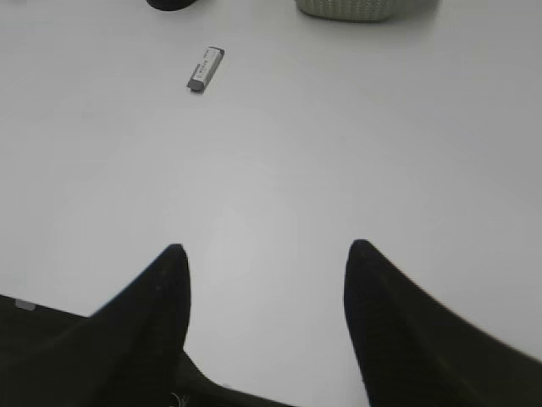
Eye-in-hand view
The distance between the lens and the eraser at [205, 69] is eighteen inches.
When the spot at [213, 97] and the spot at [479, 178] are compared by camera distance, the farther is the spot at [213, 97].
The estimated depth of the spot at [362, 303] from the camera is four inches.
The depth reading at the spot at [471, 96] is sixteen inches.
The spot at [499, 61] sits seventeen inches from the camera.
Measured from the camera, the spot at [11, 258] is fifteen inches away.
